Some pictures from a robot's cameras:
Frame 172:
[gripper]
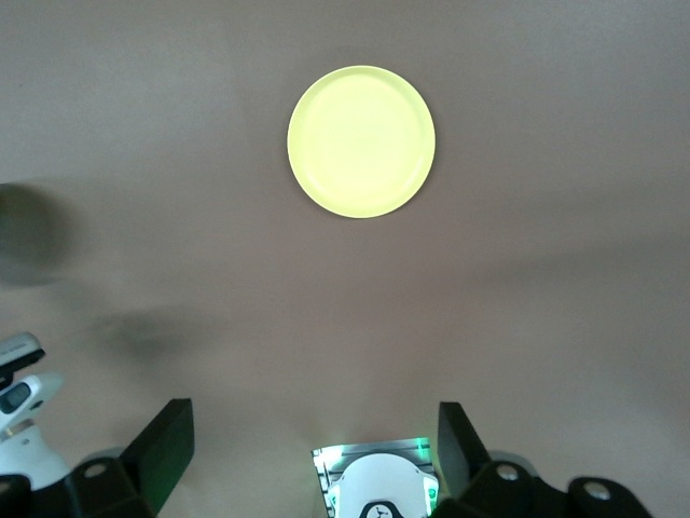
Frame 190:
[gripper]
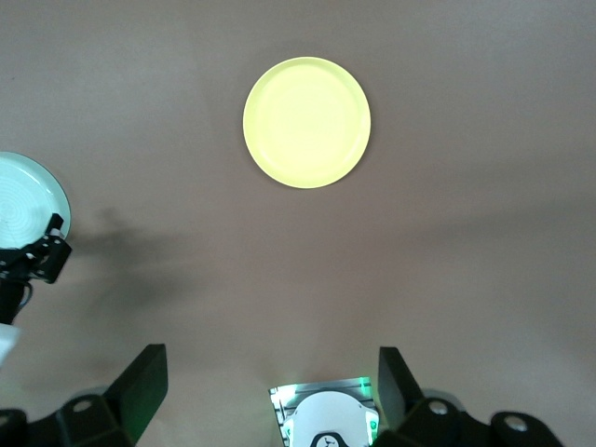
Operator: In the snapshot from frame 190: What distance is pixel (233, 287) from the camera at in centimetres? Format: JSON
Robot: {"value_cm": 63.0}
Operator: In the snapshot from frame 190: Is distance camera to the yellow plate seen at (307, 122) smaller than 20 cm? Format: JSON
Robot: {"value": false}
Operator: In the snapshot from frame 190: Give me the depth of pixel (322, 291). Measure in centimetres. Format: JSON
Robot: {"value_cm": 62.5}
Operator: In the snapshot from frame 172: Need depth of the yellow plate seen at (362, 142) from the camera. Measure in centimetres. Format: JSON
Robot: {"value_cm": 53.4}
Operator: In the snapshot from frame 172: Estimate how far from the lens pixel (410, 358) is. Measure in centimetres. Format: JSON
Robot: {"value_cm": 63.4}
